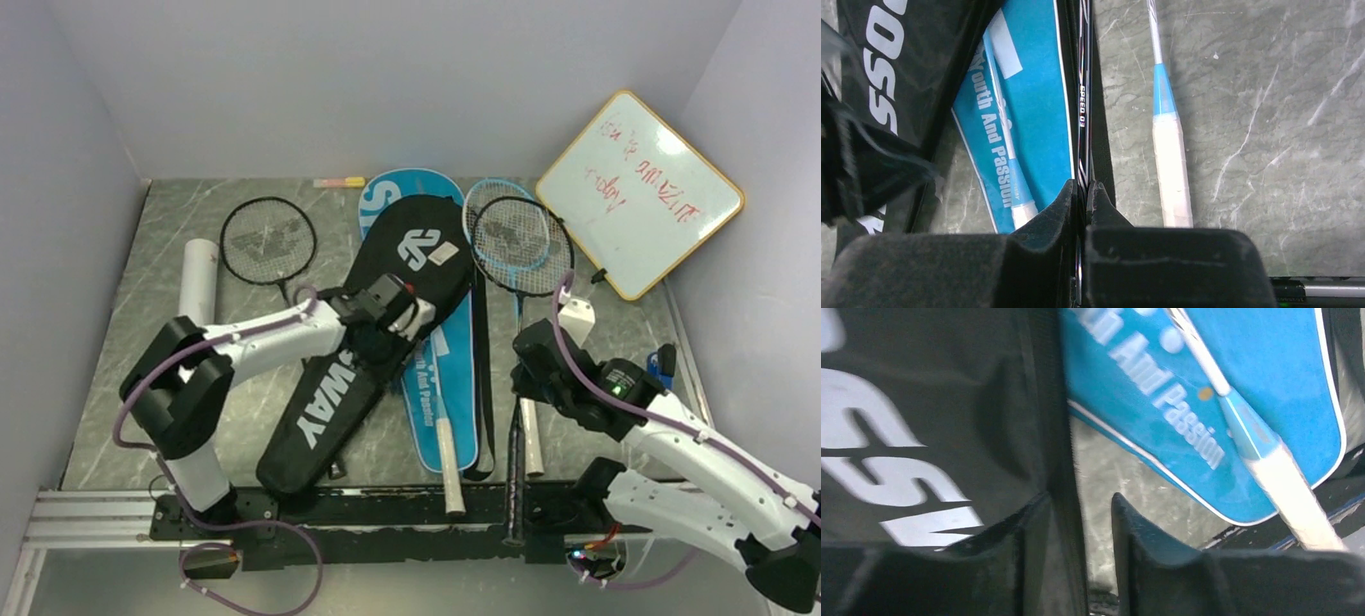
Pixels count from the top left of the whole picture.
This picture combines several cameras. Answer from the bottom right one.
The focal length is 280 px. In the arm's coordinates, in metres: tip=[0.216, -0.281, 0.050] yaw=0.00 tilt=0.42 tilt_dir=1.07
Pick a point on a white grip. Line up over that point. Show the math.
White grip: at (1292, 494)
Spot straight below the gripper: (1072, 465)
Offset right in the image ~ 0.145 m
Offset up in the image ~ -0.019 m
Image right, in the arm's axes = (cos(yaw), sin(yaw)) = (cos(0.00), sin(0.00)) = (1.000, 0.000)
Image up, in the arm's axes = (-sin(yaw), cos(yaw)) = (0.000, 1.000)
Move = offset right * image right + offset up * image up = 0.145 * (1.000, 0.000) + (-0.019) * (0.000, 1.000) = (0.145, -0.019) m
Goal = tip + move = (0.216, -0.281) + (0.145, -0.019) = (0.361, -0.300) m
Distance to move = sqrt(0.145**2 + (-0.019)**2) = 0.146 m
Already lined up (within 0.02 m)? 0.146 >= 0.02, so no
